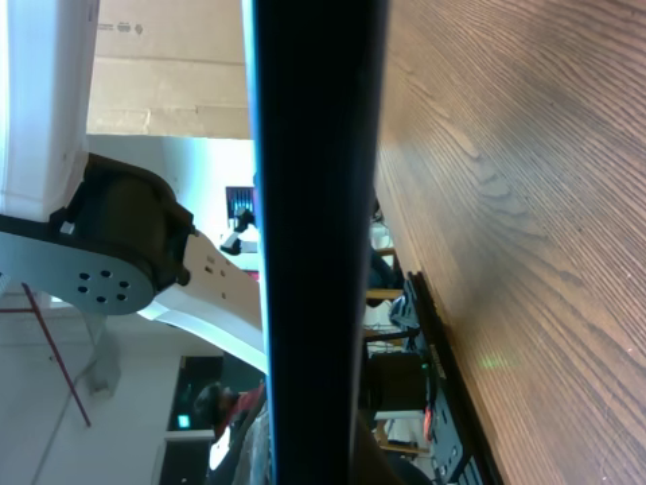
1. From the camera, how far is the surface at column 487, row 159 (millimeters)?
It's roughly 410 mm from the lens.
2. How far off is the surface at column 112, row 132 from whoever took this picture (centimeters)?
Maybe 84.0 cm.
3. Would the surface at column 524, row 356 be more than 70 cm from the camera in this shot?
nope
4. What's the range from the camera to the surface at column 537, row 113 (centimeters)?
About 33.2 cm.
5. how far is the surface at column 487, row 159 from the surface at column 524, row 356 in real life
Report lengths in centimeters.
17.9 cm or so.
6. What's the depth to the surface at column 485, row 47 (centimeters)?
About 41.7 cm from the camera.
